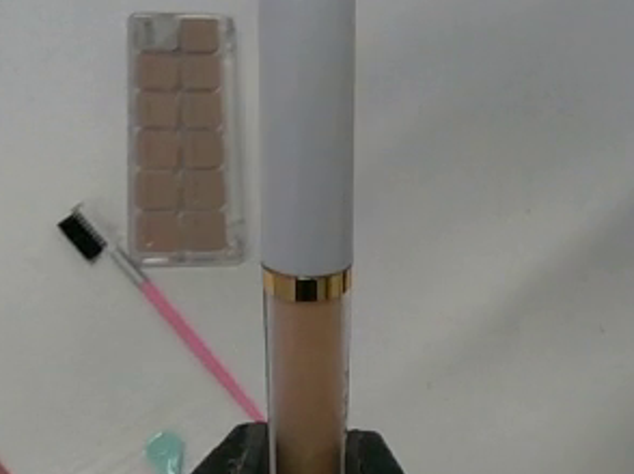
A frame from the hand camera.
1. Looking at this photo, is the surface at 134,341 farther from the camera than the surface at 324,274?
yes
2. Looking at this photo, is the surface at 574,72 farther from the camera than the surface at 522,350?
yes
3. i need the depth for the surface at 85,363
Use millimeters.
around 364 mm
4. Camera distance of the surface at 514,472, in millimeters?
around 365 mm
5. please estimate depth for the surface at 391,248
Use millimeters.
around 403 mm
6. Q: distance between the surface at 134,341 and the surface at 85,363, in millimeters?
around 23 mm
